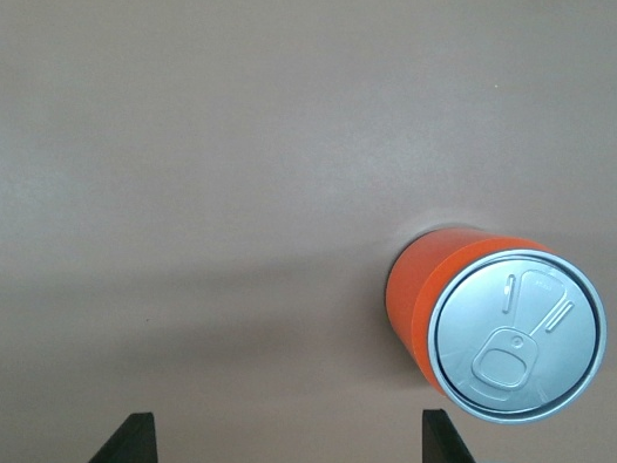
Order the orange can @ x=492, y=320 and pixel x=248, y=267 by distance to the camera: which is closest?
orange can @ x=492, y=320
Quick one: depth of pixel x=174, y=137 (m)? A rough figure will do. Just the number.
0.60
I want to know how far pixel x=570, y=321 is from the camera. [m] A rough figure will do. Just the number.
0.40
